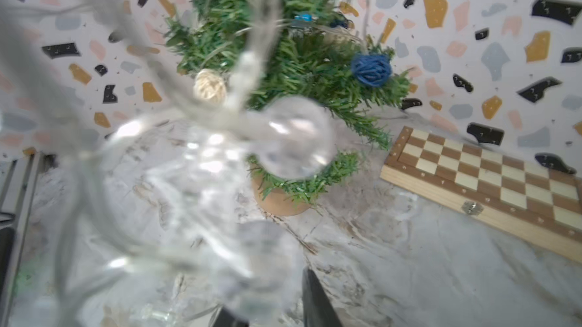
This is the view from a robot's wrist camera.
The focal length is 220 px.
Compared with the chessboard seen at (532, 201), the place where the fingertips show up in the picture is lower.
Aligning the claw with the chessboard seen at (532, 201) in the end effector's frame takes 0.330 m right and 0.088 m down.
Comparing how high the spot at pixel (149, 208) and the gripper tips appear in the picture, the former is higher.
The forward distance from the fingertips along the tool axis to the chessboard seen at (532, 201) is 0.172 m.
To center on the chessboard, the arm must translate right.
